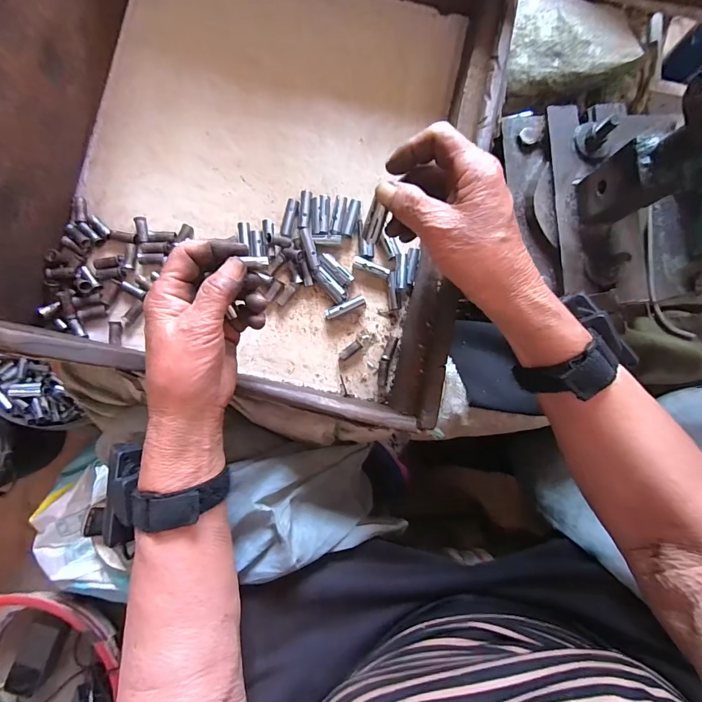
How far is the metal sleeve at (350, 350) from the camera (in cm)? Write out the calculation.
Edges: (338, 360), (361, 342)
True size ≈ 2.9 cm
Size in the image = √((361 − 338)² + (360 − 342)²) = 29 px
Focal length ≈ 370 px
Distance from the camera = focal length × true size / size in the image = 370 × 2.9 / 29 = 37.0 cm
